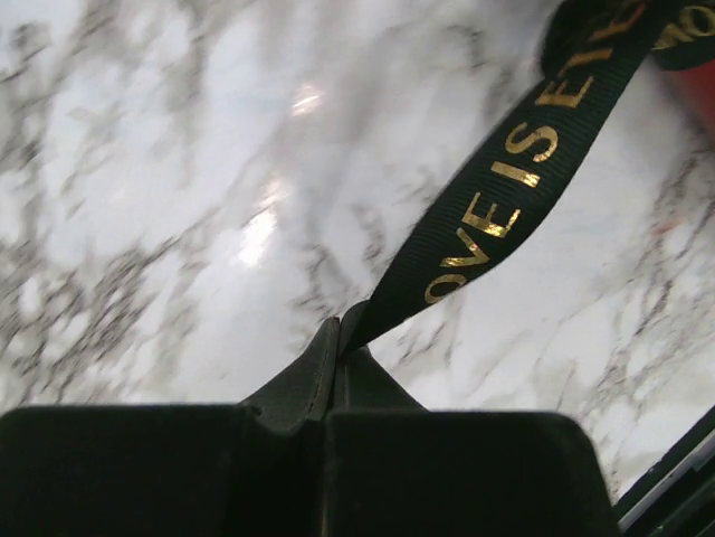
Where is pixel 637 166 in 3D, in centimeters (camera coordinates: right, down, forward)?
(11.4, -4.4, 17.9)

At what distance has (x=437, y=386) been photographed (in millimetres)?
223

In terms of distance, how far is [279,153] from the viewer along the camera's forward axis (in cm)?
17.6

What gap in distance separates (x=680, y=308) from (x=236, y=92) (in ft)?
0.725

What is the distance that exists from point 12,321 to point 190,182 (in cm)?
11.6

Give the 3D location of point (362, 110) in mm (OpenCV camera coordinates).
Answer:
(1, -63, 170)

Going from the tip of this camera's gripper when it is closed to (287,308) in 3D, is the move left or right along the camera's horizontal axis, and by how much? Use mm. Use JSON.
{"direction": "left", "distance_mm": 28}

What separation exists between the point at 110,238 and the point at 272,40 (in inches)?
4.26

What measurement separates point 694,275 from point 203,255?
22.3cm

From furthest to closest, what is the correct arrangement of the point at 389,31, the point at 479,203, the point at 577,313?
the point at 577,313 → the point at 389,31 → the point at 479,203

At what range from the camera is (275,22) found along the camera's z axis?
15.7 cm

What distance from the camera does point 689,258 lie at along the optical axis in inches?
7.71

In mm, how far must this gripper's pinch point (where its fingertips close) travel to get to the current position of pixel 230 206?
76

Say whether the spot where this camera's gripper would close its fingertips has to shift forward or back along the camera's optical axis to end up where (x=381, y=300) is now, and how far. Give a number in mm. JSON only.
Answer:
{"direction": "back", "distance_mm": 52}

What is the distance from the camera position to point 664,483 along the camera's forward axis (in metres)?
0.264

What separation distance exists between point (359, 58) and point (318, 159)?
1.59 inches

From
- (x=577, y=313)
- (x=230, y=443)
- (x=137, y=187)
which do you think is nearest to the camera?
(x=230, y=443)

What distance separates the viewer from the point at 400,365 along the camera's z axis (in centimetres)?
21.7

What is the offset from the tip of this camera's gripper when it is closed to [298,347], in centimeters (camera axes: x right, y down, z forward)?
(-2.4, 1.7, 6.4)

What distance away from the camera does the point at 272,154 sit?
176mm

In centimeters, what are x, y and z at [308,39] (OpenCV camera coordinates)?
(-1.9, -8.6, 15.9)

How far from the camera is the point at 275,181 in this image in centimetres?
18.0

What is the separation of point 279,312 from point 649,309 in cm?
17.5

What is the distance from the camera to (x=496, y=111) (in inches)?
6.69

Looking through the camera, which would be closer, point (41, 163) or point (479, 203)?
point (479, 203)

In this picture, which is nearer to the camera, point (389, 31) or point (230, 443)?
point (230, 443)

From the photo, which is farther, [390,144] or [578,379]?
[578,379]
